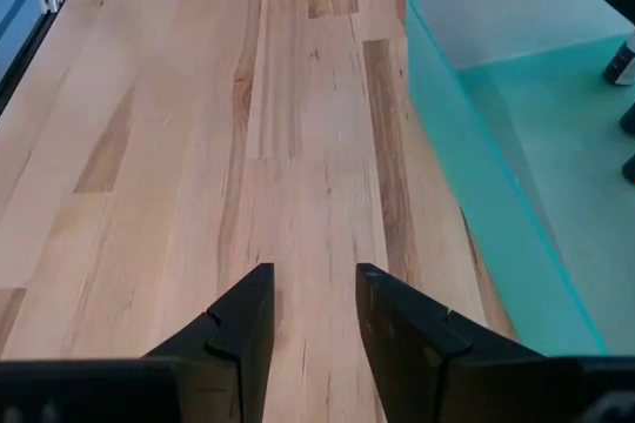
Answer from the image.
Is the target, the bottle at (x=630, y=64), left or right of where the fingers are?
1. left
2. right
2.
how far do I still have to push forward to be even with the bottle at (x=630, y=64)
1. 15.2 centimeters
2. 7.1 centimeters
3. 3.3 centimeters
1.
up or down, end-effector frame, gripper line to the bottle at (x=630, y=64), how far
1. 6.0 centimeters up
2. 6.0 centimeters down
1.
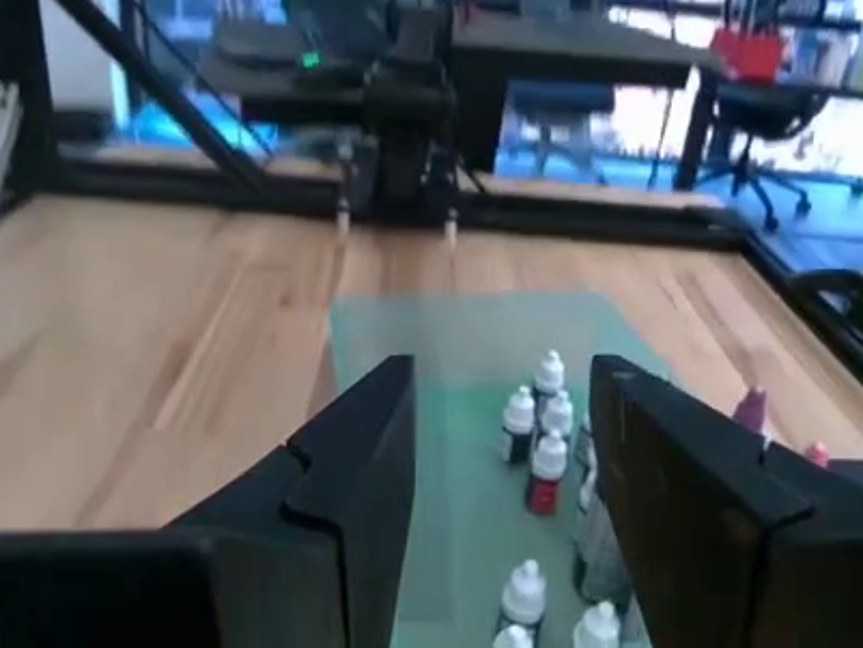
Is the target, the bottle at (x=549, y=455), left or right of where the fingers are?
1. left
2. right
2.
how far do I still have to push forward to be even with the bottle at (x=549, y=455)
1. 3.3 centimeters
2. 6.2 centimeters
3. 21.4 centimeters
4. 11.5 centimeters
3.
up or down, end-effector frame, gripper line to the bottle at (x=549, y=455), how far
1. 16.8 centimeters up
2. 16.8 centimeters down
2.
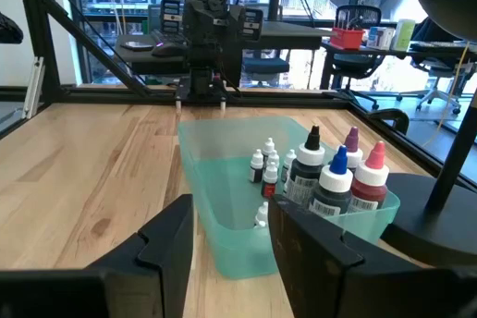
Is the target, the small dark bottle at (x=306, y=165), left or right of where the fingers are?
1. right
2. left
1.
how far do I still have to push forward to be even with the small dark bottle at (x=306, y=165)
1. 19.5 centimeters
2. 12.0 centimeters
1.
